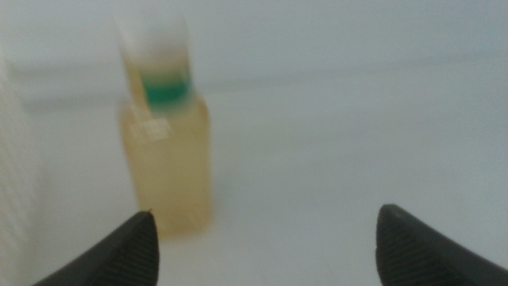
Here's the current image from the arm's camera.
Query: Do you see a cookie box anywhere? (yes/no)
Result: no
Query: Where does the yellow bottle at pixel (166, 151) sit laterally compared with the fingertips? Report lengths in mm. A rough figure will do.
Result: left by 64 mm
